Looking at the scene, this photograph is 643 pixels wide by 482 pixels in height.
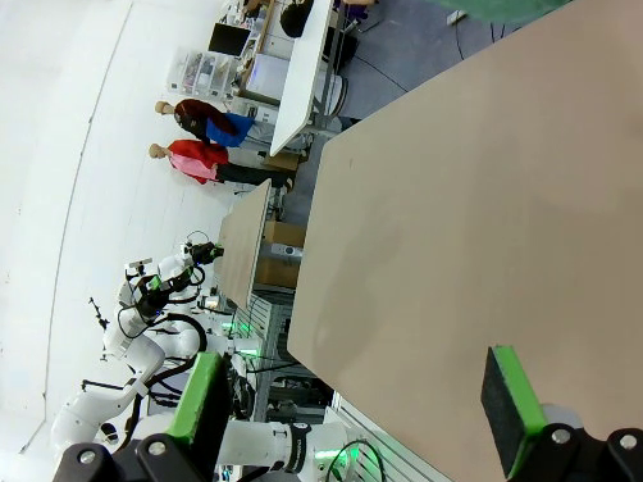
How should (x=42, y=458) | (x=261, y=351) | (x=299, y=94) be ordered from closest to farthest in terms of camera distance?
(x=299, y=94) < (x=261, y=351) < (x=42, y=458)

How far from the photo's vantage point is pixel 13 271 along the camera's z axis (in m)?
4.376

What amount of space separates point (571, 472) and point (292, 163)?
5289mm

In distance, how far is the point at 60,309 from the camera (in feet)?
15.097

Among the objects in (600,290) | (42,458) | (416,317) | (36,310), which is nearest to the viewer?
(600,290)

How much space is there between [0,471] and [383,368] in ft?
15.340

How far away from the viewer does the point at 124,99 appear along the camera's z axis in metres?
4.645

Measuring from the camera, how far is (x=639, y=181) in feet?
1.164

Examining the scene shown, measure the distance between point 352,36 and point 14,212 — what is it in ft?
13.084

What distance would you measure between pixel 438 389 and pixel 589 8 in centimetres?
51.7

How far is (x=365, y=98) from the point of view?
11.250 feet

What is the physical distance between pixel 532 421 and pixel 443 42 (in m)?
2.697

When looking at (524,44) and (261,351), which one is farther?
(261,351)

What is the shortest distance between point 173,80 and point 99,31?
109.8 centimetres

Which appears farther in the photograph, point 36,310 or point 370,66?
point 36,310

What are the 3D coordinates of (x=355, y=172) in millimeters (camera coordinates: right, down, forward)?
(76, -154, 1037)

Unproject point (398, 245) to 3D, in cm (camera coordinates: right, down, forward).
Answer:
(13.0, 0.8, 77.7)

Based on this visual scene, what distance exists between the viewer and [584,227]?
413 millimetres

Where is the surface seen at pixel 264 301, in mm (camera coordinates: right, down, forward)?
(-290, 308, 2338)

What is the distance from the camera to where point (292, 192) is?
17.618ft

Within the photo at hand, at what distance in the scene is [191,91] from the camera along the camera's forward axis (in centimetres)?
476.0

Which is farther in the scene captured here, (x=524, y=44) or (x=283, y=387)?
(x=283, y=387)

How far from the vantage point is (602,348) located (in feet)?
1.192
